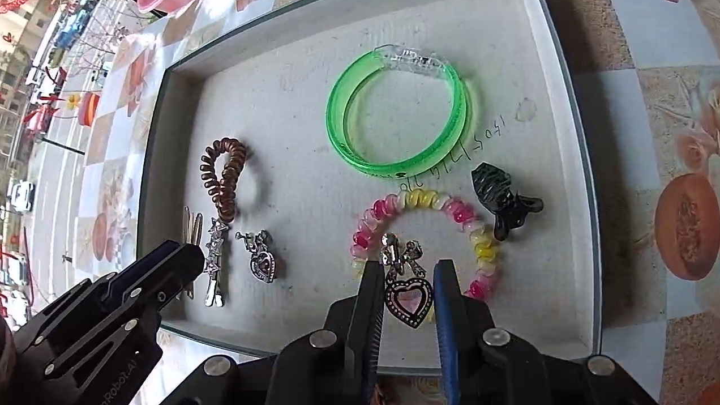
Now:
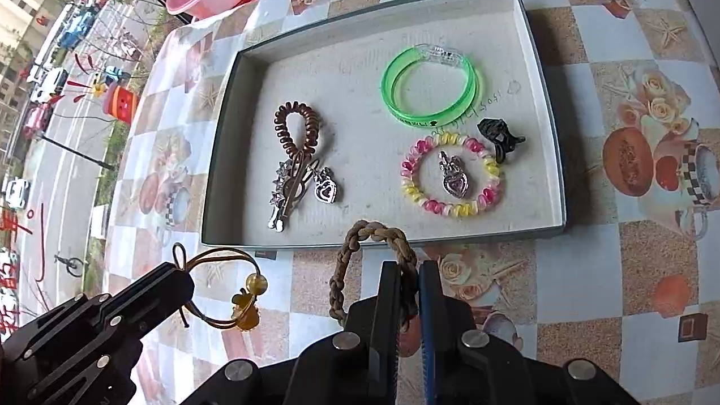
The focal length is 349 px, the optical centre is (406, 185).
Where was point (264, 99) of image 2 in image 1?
[199, 126]
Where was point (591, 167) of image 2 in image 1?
[638, 239]
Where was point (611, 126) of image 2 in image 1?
[669, 171]
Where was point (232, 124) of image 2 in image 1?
[162, 163]
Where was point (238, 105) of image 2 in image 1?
[169, 136]
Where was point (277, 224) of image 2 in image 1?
[216, 299]
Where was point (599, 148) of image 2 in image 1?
[650, 207]
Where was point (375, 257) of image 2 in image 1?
hidden
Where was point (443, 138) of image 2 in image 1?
[413, 197]
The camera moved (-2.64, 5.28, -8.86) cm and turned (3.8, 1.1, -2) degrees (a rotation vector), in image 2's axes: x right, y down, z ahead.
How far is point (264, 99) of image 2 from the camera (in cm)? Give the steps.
Match in image 1: (199, 126)
Lens distortion: too large to triangulate
Estimated depth: about 33.9 cm
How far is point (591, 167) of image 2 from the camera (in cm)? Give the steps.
Match in image 1: (638, 239)
Lens distortion: too large to triangulate
Estimated depth: about 23.0 cm
